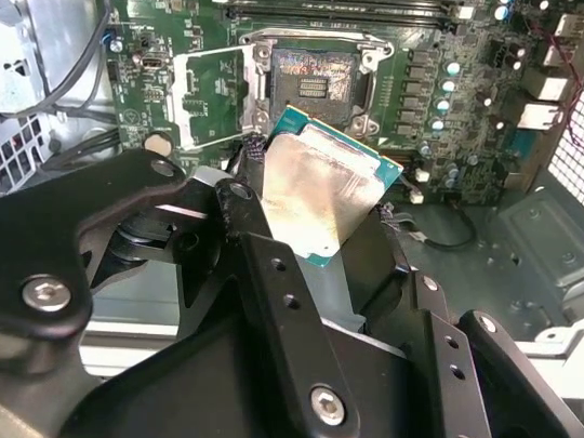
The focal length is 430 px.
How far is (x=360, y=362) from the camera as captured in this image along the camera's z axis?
8.0 cm

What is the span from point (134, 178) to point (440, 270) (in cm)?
24.9

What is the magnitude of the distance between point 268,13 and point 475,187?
0.209 m

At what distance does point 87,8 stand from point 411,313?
295 millimetres

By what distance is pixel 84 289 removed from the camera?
6.5 cm

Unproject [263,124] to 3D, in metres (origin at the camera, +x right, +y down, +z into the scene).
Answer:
(-0.021, -0.068, 0.312)

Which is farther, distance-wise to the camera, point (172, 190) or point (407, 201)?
point (407, 201)

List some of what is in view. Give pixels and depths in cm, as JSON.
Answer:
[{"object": "cpu cover", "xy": [211, 96], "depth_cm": 30.5}]

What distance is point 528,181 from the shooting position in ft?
1.029

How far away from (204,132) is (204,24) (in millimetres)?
76

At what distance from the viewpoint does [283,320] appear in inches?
2.87

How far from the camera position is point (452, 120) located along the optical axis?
0.314 meters

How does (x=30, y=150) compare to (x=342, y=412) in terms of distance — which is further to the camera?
(x=30, y=150)

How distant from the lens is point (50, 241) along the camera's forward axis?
70 millimetres

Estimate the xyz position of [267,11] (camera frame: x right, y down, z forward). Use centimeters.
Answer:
(-1.5, -13.2, 27.1)

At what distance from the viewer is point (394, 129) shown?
317mm

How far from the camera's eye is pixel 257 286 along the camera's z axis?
79 millimetres

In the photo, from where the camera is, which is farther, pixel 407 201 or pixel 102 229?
pixel 407 201
